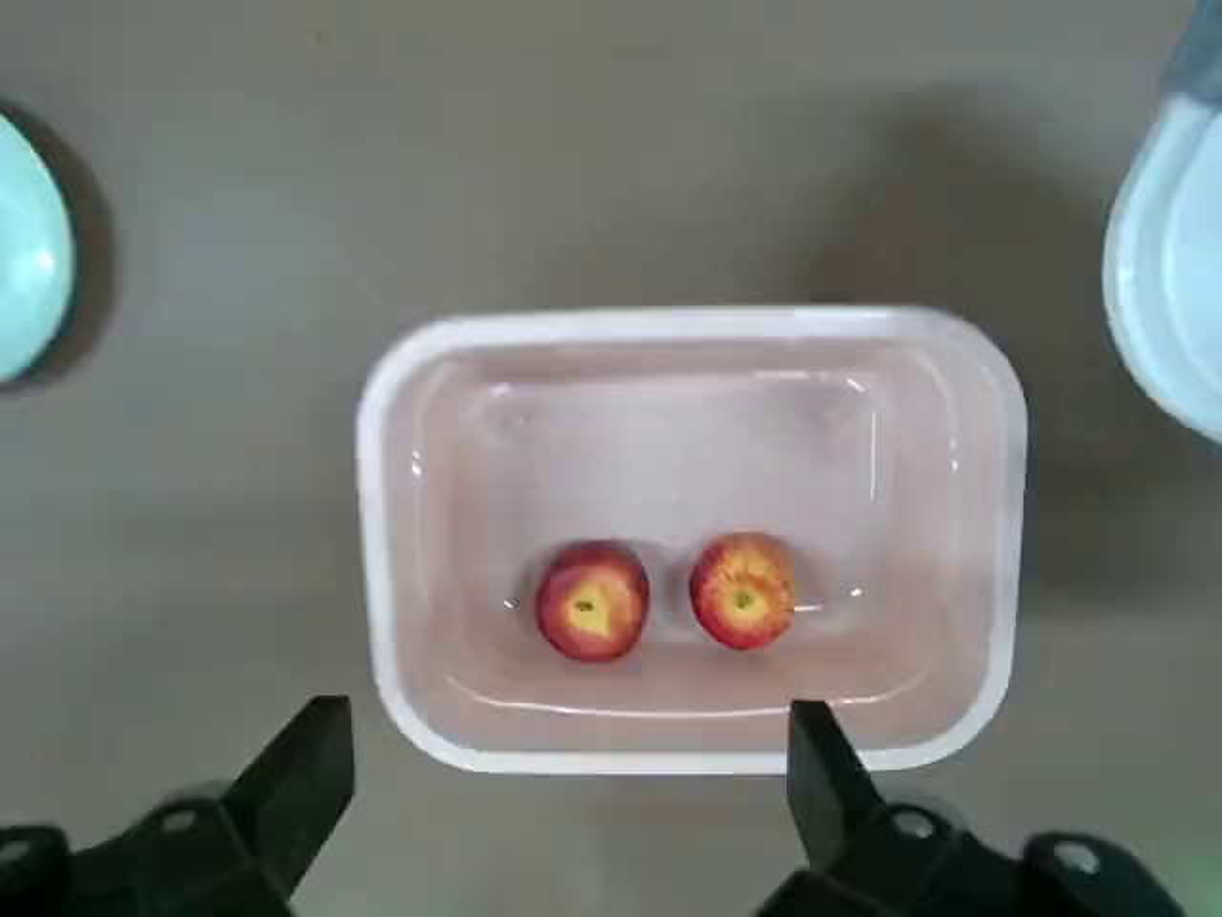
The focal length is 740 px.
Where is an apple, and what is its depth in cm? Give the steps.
Location: (592, 600)
Endpoints: (591, 543), (591, 661)
Size in pixels = 661 - 543 = 118 px
Real size ≈ 7.3 cm
Depth = focal length × real size / size in pixels = 740 × 7.3 / 118 = 45.8 cm
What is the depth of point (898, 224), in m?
0.479
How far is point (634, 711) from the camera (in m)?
0.422
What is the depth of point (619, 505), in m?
0.512
